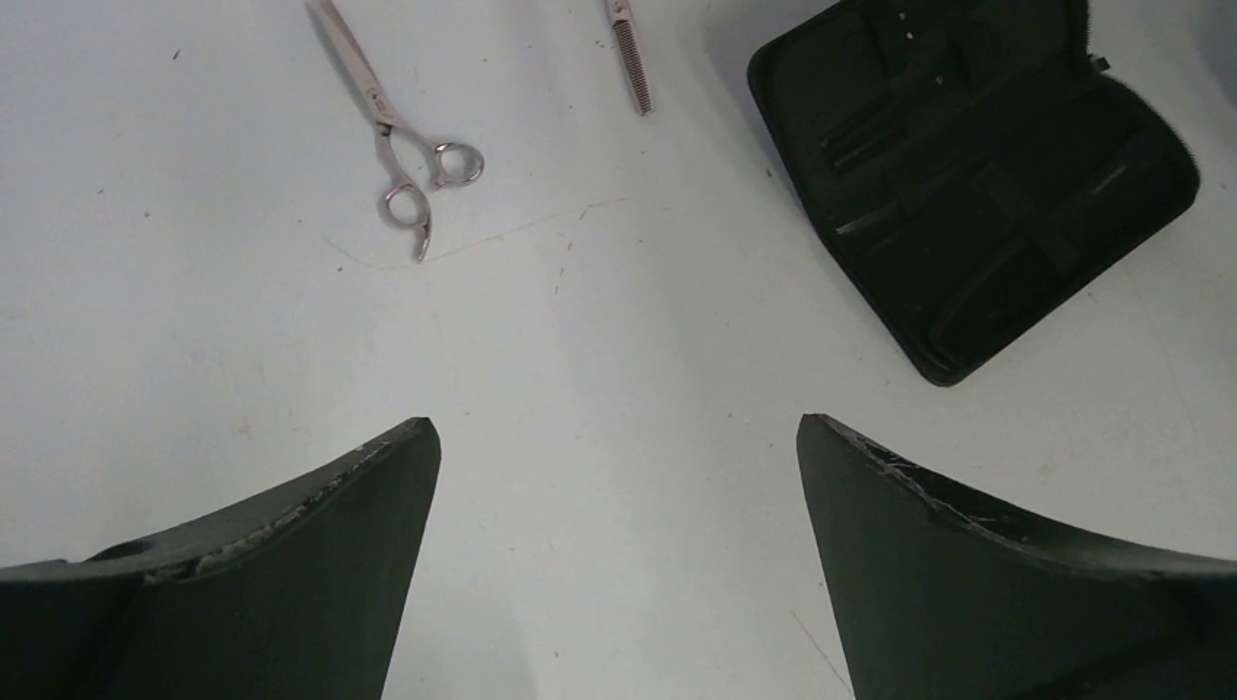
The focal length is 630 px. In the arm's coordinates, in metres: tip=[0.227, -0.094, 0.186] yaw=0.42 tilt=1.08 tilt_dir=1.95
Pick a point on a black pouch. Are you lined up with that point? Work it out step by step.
Black pouch: pixel (989, 171)
Where the gripper would land, going straight down: (596, 459)
Offset right in the picture ≈ 0.230 m
Offset up in the picture ≈ 0.165 m
Picture right, in the arm's axes = (cos(yaw), sin(yaw)) = (cos(0.42), sin(0.42)) = (0.913, 0.408)
Picture up, in the arm's axes = (-sin(yaw), cos(yaw)) = (-0.408, 0.913)
Move = offset right × picture right + offset up × picture up = 0.230 × (0.913, 0.408) + 0.165 × (-0.408, 0.913) = (0.143, 0.244) m
Goal = tip + move = (0.227, -0.094) + (0.143, 0.244) = (0.370, 0.150) m
Distance to move = √(0.143² + 0.244²) = 0.283 m
Lined up (within 0.02 m)? 0.283 ≥ 0.02, so no
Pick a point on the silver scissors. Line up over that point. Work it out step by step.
Silver scissors: pixel (457, 174)
Where the gripper would land, going straight down: (596, 459)
Offset right in the picture ≈ -0.077 m
Offset up in the picture ≈ 0.157 m
Picture right, in the arm's axes = (cos(yaw), sin(yaw)) = (cos(0.42), sin(0.42)) = (0.913, 0.408)
Picture up, in the arm's axes = (-sin(yaw), cos(yaw)) = (-0.408, 0.913)
Move = offset right × picture right + offset up × picture up = -0.077 × (0.913, 0.408) + 0.157 × (-0.408, 0.913) = (-0.134, 0.112) m
Goal = tip + move = (0.227, -0.094) + (-0.134, 0.112) = (0.093, 0.018) m
Distance to move = √((-0.134)² + 0.112²) = 0.175 m
Lined up before moving (within 0.02 m)? 0.175 ≥ 0.02, so no
